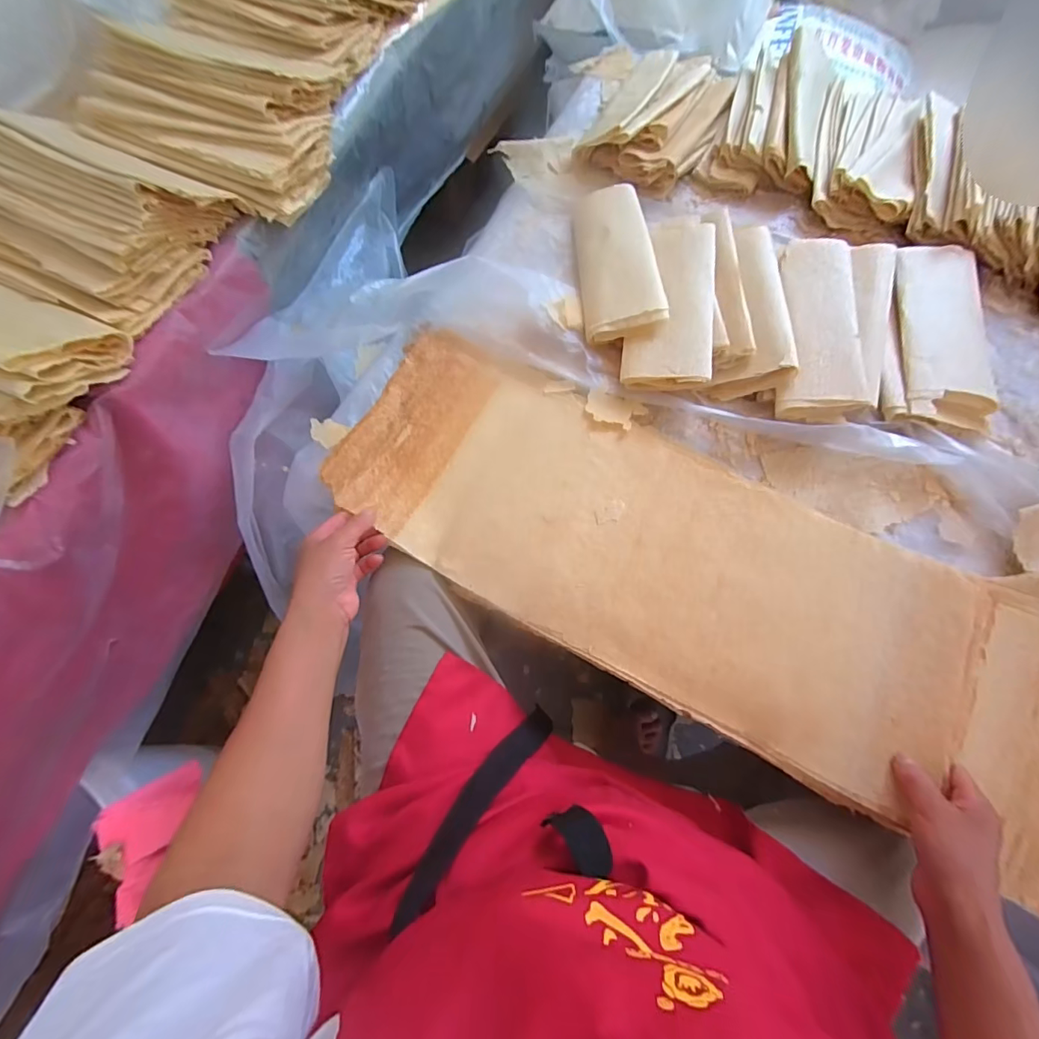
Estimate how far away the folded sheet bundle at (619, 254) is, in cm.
66.2
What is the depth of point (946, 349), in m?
0.62
